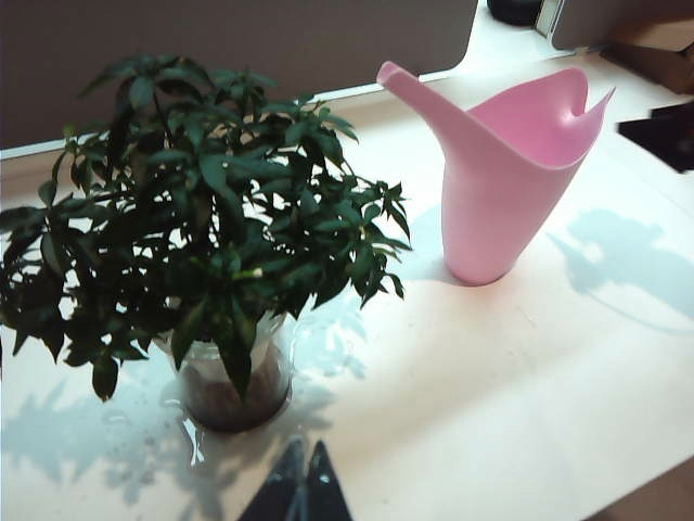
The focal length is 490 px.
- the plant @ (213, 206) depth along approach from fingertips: 0.143 metres
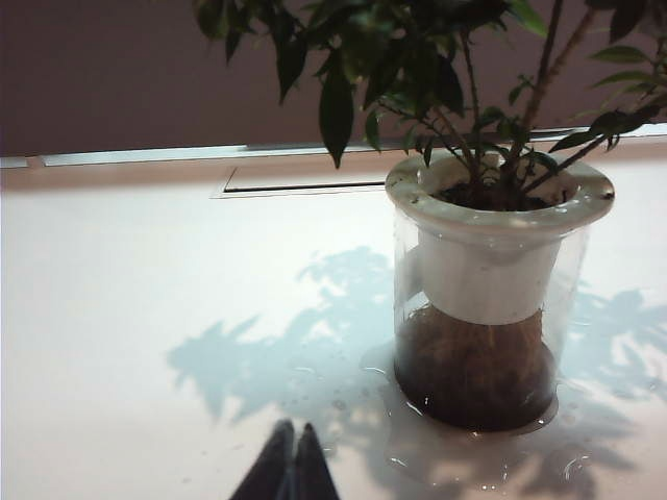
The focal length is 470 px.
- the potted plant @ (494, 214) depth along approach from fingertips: 0.126 metres
